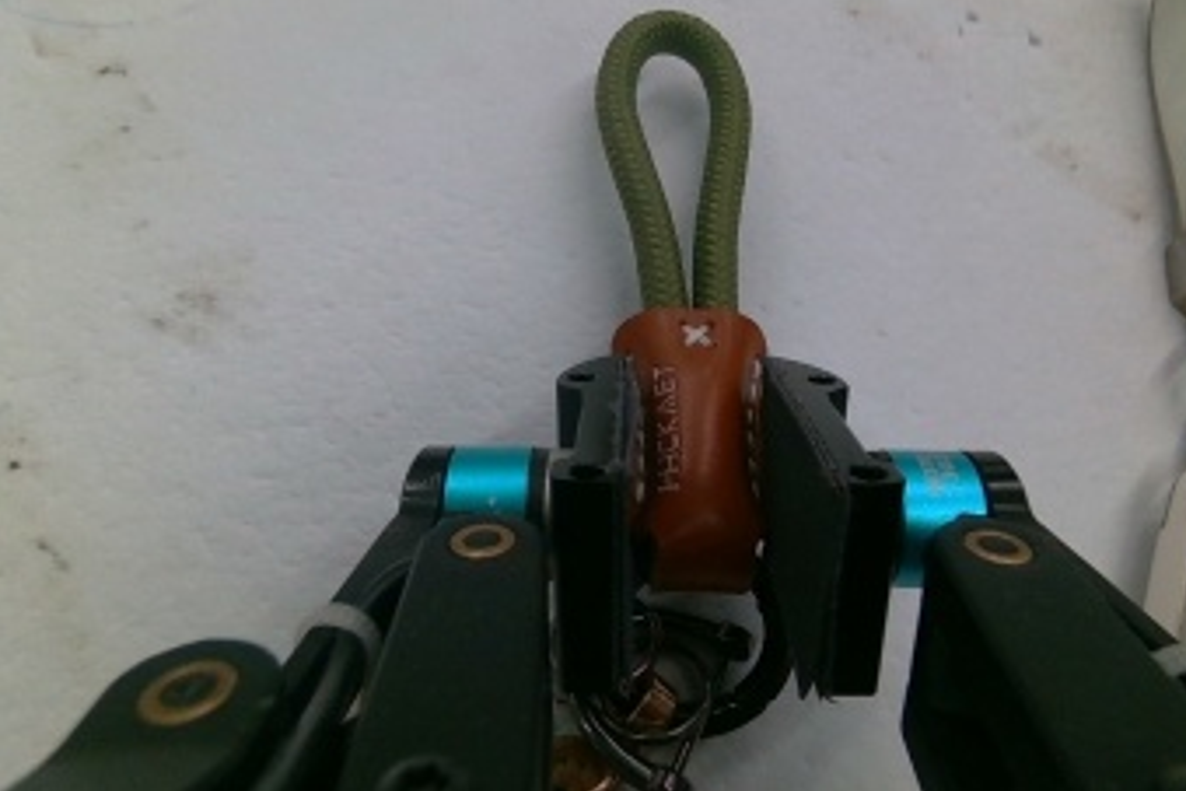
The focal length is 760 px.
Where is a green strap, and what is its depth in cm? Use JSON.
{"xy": [662, 33], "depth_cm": 12.7}
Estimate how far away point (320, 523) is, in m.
0.112
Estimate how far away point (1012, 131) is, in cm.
15.3
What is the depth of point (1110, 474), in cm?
12.6
